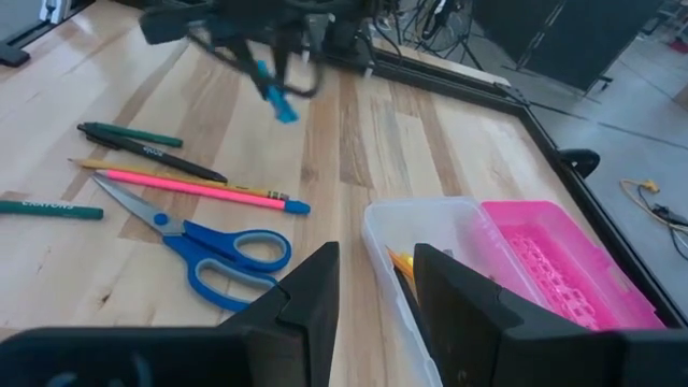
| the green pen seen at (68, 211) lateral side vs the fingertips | left |
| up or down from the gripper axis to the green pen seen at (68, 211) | down |
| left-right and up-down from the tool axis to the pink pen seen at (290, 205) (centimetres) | 6.2 left and 7.0 down |
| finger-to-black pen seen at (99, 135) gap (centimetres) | 32.4 |
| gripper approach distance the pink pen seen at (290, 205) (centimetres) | 20.9 |
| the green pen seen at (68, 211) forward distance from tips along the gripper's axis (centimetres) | 14.5 |
